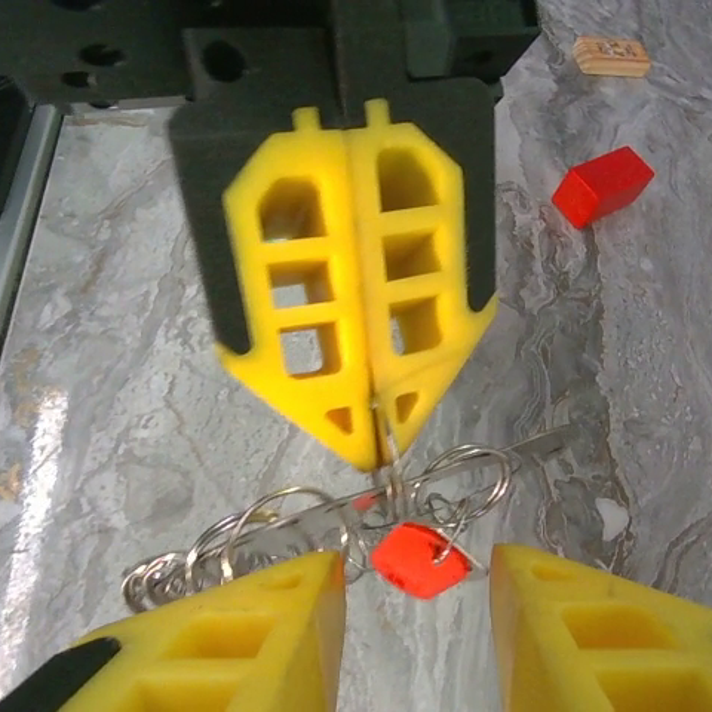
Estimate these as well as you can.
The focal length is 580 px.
**Is the red block @ (600,186) more than 2 centimeters in width?
[A] Yes
[B] No**
A

**how long is the red block @ (600,186) actually, not in the image
[A] 7 centimeters
[B] 13 centimeters
[C] 24 centimeters**
A

